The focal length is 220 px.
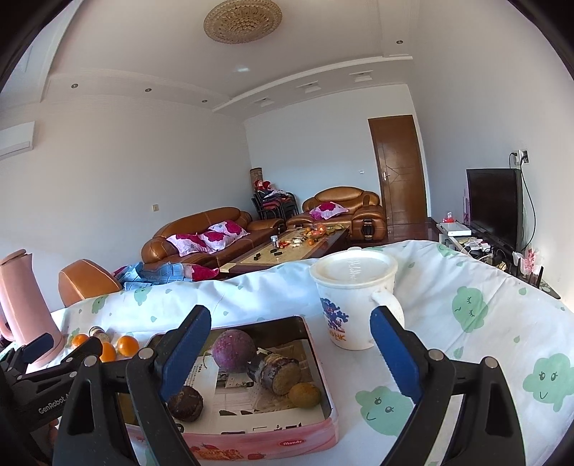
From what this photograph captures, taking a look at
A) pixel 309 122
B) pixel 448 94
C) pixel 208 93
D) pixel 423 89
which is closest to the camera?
pixel 448 94

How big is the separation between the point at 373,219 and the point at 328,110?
244.2 cm

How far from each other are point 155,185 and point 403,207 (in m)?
4.177

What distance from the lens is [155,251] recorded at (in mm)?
2221

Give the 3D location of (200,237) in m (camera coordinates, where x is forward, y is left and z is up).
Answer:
(2.574, 1.105, 0.122)

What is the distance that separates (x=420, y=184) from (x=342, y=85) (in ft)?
7.798

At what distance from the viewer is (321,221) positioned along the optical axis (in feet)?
10.755

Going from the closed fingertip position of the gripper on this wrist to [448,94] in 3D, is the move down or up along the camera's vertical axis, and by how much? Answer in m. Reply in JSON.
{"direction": "up", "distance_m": 1.786}

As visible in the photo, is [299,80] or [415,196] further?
[415,196]

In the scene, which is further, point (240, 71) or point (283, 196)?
point (283, 196)

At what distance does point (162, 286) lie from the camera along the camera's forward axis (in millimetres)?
354

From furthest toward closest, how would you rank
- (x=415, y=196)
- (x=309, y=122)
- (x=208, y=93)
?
(x=309, y=122), (x=415, y=196), (x=208, y=93)

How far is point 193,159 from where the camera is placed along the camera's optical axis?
316.2cm

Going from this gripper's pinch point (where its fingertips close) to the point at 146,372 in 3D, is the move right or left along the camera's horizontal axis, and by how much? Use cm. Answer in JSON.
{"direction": "left", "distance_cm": 5.1}

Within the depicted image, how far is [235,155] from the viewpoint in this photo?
4107 mm

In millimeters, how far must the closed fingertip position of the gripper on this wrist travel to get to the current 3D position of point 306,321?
188

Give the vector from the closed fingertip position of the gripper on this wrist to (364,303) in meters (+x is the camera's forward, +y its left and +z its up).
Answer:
(0.071, -0.071, -0.018)

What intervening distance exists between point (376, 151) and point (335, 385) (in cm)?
427.4

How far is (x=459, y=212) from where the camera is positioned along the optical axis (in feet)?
7.197

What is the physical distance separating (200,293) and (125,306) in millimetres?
171

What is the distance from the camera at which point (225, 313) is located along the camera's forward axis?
31.3 cm

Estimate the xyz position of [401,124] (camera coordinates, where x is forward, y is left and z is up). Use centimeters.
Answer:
(329.9, -211.0, 230.2)

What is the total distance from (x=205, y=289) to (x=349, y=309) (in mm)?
243

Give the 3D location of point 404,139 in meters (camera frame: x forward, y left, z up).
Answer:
(3.375, -2.155, 2.016)

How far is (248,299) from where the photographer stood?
323mm

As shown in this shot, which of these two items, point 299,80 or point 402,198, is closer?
point 299,80

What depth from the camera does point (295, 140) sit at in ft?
13.505
